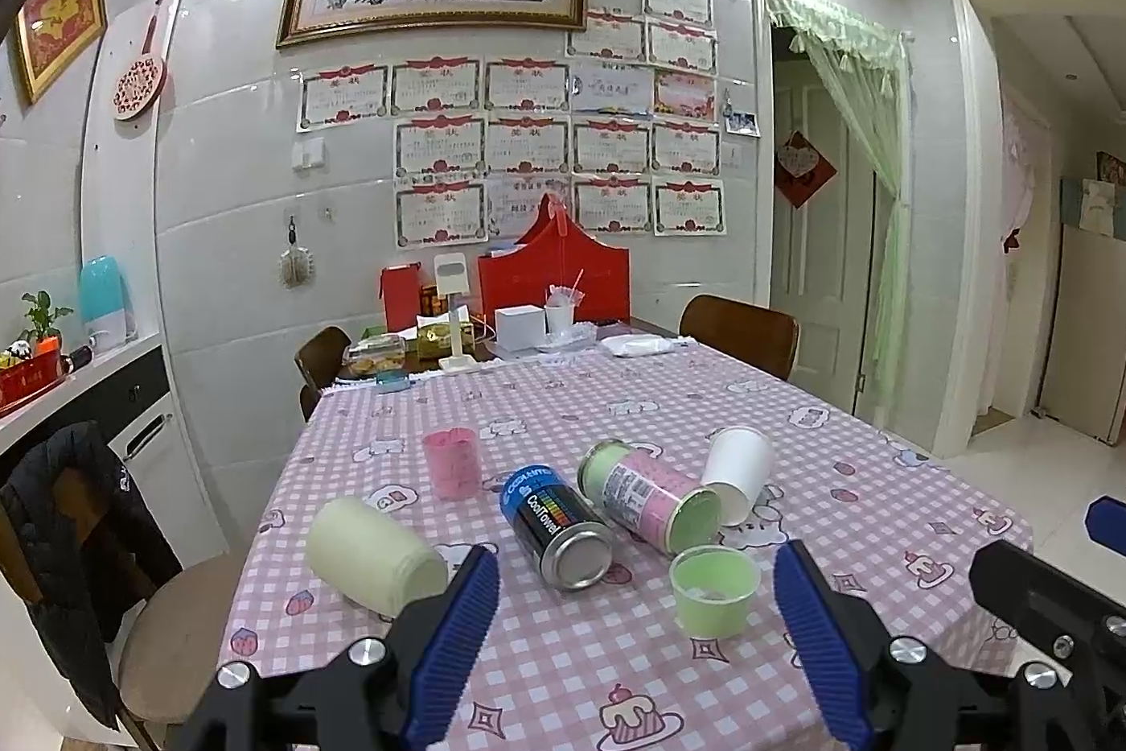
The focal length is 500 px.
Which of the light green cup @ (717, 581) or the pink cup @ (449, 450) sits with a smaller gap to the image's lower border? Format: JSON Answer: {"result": "the light green cup"}
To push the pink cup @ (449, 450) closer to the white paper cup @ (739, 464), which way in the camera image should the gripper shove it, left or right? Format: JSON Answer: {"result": "right"}
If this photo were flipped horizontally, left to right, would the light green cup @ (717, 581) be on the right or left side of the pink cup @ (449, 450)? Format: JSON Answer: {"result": "left"}
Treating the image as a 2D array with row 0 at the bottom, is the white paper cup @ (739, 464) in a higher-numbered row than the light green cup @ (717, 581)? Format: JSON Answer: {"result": "yes"}
